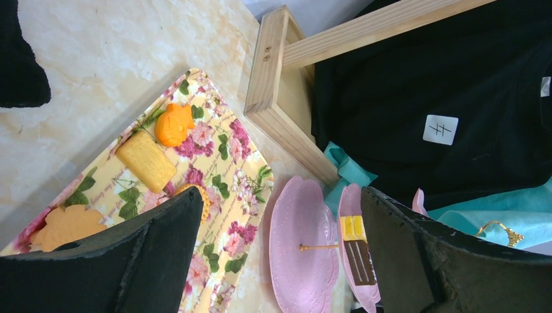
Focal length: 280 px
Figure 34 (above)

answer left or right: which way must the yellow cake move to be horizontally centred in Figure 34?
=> right
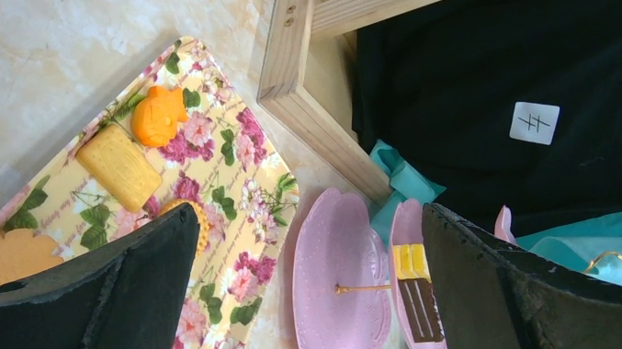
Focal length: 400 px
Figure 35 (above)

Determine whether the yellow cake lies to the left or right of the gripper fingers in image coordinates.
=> left
